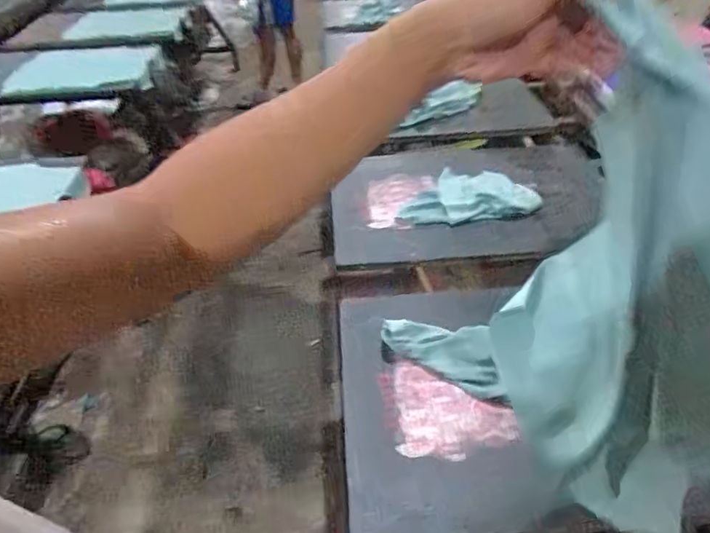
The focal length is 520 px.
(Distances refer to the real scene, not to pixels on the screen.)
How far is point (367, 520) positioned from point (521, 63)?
51.0 centimetres

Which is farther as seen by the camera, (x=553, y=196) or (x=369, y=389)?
(x=553, y=196)

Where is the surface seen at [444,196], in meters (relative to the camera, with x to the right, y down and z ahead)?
(0.189, -0.147, 1.091)

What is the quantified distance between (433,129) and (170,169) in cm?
114.0

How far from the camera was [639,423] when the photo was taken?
470 millimetres

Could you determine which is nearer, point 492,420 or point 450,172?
point 492,420

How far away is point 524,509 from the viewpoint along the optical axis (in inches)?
23.43

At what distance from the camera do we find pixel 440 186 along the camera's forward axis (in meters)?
1.188

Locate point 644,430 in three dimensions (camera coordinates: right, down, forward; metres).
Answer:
(0.263, 0.149, 0.469)

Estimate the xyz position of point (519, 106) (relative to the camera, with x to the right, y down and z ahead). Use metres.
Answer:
(0.506, -0.491, 1.587)

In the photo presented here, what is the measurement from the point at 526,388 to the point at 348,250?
607 mm

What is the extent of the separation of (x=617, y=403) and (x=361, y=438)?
1.065 ft

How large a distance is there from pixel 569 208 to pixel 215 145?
918mm

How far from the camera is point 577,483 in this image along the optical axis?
51.4 centimetres

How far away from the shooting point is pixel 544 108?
159.8 cm

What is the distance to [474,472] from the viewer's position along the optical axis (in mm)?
644

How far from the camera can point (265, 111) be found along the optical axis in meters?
0.383

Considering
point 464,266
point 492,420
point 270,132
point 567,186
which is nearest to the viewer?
point 270,132

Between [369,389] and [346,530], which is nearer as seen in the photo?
[346,530]

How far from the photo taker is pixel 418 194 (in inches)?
45.16

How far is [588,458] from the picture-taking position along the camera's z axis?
50.4 centimetres

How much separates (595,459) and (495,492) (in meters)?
0.159

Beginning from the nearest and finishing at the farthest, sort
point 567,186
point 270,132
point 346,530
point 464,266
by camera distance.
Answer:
point 270,132 → point 346,530 → point 464,266 → point 567,186
